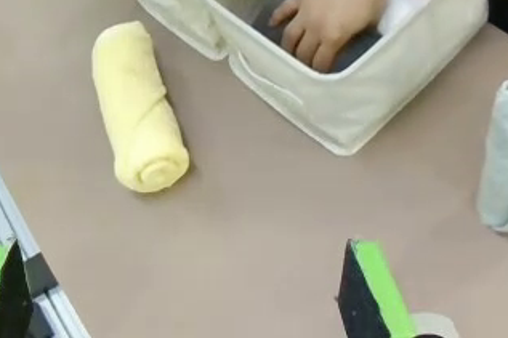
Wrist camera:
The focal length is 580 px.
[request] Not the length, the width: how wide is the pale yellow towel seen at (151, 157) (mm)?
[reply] 76mm.
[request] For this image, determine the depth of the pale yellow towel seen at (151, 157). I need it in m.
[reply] 0.626m.
